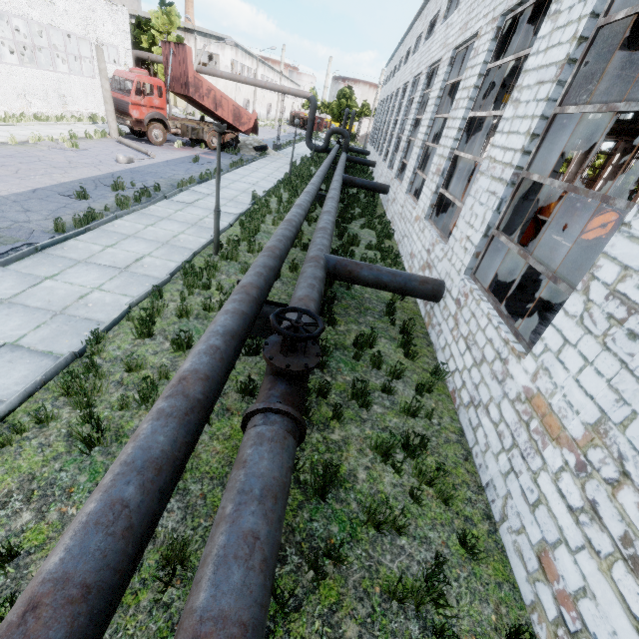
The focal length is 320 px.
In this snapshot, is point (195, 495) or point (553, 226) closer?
point (195, 495)

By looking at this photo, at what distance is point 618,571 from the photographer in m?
2.71

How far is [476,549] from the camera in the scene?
3736 mm

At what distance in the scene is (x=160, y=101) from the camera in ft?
66.4

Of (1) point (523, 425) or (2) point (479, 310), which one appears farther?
(2) point (479, 310)

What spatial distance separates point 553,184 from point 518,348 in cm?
256

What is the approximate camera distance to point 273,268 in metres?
6.59

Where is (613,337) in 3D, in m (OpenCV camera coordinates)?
(2.95, 0.19, 3.21)

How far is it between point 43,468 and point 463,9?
1718 cm

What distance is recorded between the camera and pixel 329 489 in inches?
165

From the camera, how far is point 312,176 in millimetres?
23359

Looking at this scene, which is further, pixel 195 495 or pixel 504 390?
pixel 504 390

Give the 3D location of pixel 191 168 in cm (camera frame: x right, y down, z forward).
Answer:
(-725, -855, 1806)

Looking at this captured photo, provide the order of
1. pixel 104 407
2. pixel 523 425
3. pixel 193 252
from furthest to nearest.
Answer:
pixel 193 252, pixel 104 407, pixel 523 425

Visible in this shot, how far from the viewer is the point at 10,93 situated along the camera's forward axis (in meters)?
19.2

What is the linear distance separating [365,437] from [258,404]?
7.45 feet

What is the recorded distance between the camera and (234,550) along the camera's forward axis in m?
2.34

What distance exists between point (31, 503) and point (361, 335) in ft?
17.7

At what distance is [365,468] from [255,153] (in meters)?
28.5

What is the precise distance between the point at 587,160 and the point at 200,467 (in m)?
39.0

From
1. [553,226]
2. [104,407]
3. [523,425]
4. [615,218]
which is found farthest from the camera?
[553,226]

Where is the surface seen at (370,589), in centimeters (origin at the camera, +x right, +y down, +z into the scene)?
(54, 286, 338)

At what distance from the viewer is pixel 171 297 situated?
7.13 m
